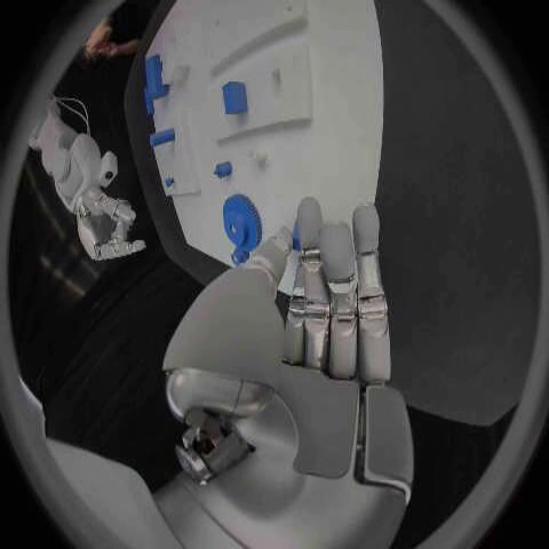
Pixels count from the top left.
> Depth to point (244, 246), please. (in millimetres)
189 mm, roughly.
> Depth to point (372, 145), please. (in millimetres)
88 mm, roughly.
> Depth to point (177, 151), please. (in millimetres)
182 mm, roughly.
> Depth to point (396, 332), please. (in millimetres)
149 mm, roughly.
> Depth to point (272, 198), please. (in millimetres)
158 mm, roughly.
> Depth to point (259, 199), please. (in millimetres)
166 mm, roughly.
